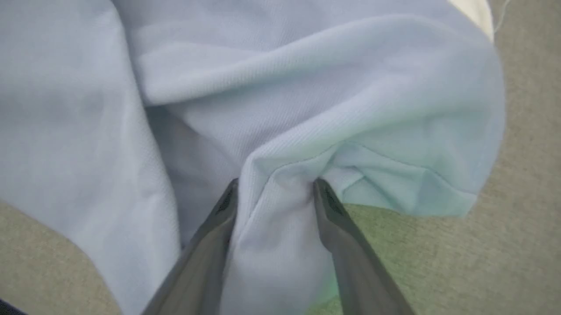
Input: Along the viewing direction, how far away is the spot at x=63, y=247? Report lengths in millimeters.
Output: 103 millimeters
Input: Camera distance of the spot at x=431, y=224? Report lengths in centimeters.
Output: 9.9 centimeters
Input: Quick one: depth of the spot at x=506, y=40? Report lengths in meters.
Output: 0.105 meters
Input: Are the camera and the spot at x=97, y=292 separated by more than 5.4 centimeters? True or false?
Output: true
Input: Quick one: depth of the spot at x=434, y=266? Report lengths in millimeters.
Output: 97 millimeters
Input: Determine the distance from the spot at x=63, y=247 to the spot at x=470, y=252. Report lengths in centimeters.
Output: 19.7 centimeters
